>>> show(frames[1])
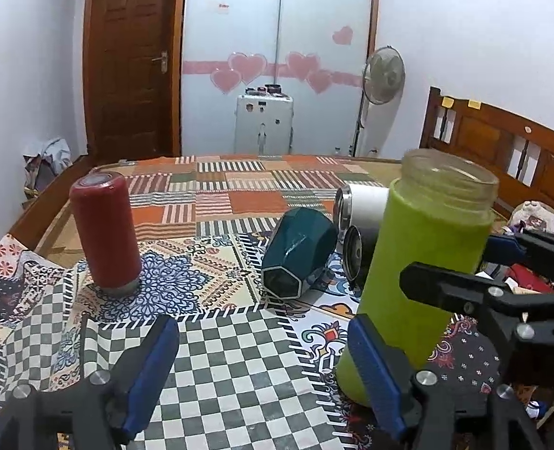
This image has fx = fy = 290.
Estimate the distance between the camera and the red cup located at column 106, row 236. 0.24 meters
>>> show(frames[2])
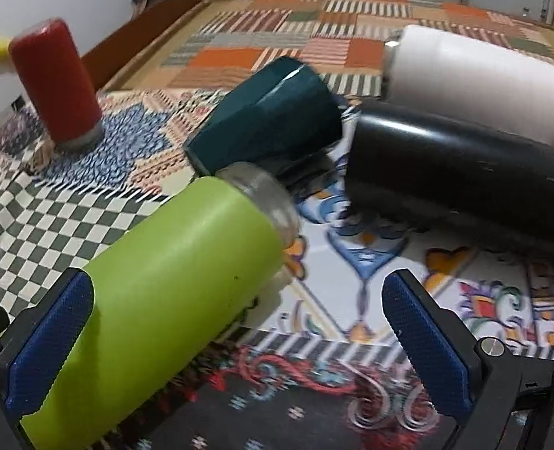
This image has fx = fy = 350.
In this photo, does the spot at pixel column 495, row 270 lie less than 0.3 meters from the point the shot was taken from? Yes
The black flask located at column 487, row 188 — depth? 0.14 meters
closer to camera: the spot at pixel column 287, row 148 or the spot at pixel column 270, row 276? The spot at pixel column 270, row 276
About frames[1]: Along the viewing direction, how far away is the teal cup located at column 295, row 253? 0.27 meters
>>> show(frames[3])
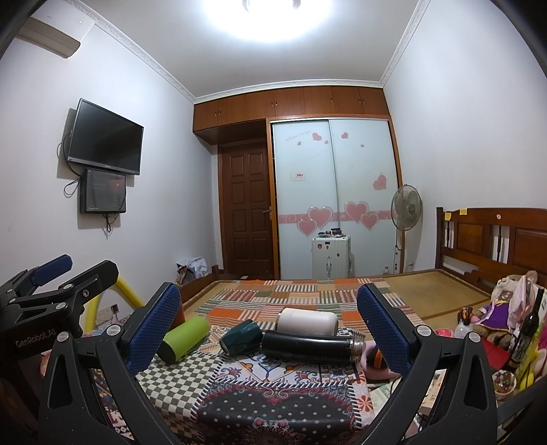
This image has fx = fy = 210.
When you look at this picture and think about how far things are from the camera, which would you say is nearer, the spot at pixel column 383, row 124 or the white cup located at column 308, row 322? The white cup located at column 308, row 322
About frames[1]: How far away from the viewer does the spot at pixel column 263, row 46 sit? 1.84 meters
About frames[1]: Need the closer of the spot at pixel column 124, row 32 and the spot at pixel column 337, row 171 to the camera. The spot at pixel column 337, row 171
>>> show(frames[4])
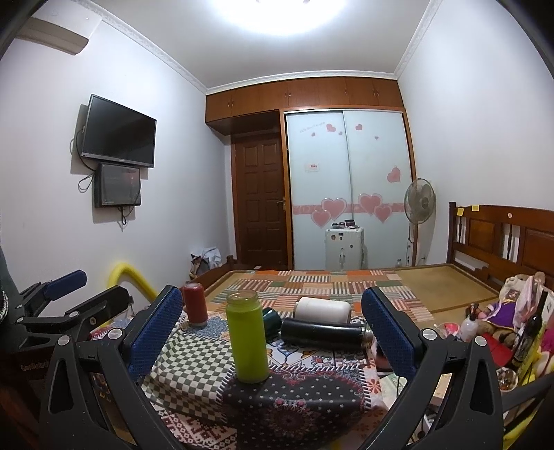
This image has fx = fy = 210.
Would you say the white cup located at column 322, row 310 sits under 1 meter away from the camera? Yes
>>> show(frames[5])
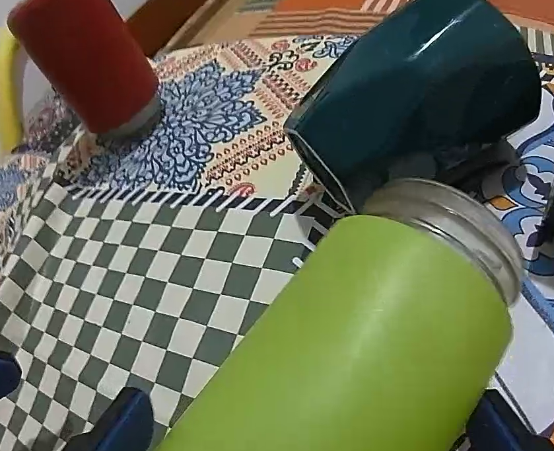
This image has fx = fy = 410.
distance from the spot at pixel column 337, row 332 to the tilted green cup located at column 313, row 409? 0.02 meters
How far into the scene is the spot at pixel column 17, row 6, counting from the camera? 0.18 meters
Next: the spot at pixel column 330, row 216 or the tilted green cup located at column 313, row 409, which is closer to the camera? The tilted green cup located at column 313, row 409
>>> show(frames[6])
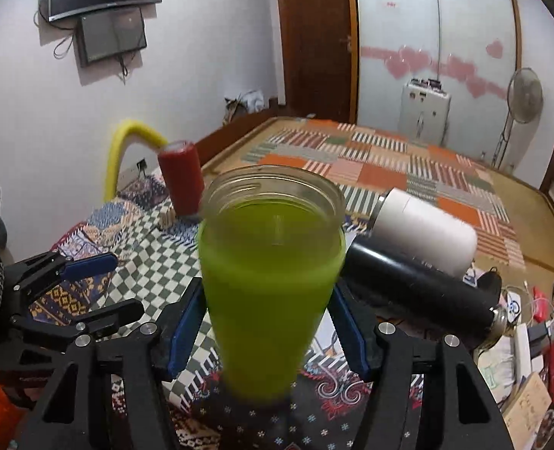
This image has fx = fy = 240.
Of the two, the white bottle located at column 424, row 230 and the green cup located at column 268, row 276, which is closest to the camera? The green cup
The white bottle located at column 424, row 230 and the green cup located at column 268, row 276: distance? 0.22 meters
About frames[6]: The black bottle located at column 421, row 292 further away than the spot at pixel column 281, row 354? Yes
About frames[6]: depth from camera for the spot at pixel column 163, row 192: 0.63 meters
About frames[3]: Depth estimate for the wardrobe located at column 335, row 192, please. 2.22 meters
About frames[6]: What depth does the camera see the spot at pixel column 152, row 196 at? 0.61 meters
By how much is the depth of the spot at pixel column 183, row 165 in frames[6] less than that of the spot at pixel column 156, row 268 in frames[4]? 1.31 meters
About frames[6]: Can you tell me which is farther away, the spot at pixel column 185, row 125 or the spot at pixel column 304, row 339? The spot at pixel column 185, row 125
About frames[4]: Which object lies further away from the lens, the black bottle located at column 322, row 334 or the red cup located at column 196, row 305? The red cup
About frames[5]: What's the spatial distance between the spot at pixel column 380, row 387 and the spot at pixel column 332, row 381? 0.01 meters
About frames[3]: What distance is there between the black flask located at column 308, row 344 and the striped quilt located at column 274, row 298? 0.88 meters
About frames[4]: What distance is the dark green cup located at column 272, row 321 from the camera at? 0.47 meters
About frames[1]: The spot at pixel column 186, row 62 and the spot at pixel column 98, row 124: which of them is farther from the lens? The spot at pixel column 98, row 124
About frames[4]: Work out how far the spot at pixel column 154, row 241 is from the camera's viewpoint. 1.61 meters
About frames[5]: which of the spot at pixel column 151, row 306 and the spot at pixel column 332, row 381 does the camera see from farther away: The spot at pixel column 151, row 306
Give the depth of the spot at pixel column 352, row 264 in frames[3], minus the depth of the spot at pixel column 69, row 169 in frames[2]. 1.93 meters
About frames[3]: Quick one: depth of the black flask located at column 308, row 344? 0.36 meters
